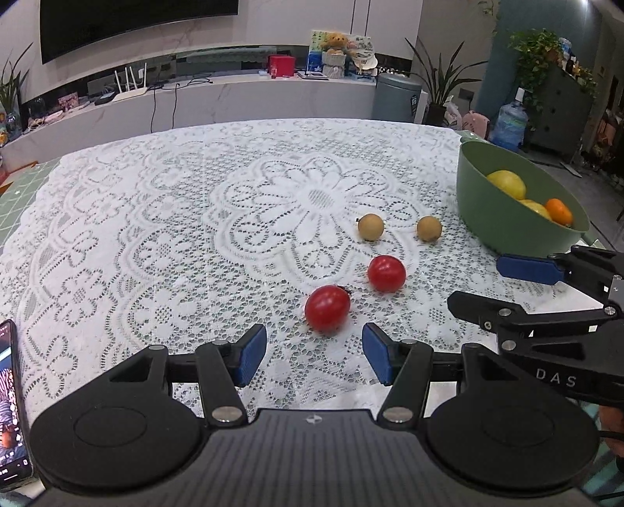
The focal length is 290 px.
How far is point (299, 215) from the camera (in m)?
0.303
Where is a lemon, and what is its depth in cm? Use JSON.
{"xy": [503, 178], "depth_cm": 32.2}
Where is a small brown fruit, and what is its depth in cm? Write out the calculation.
Pixel: (428, 227)
Endpoints: (429, 215), (429, 241)
Size in pixels = 241 − 215 = 26 px
Physical size ≈ 2.7 cm
Depth = focal length × physical size / size in pixels = 290 × 2.7 / 26 = 30.1 cm
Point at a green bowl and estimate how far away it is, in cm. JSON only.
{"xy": [506, 226], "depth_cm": 24.8}
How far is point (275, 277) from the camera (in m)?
0.241
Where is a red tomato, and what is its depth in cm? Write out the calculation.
Pixel: (328, 305)
Endpoints: (327, 285), (327, 331)
Size in pixels = 331 − 285 = 46 px
Physical size ≈ 3.2 cm
Depth = focal length × physical size / size in pixels = 290 × 3.2 / 46 = 20.2 cm
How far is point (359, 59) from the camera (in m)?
1.469
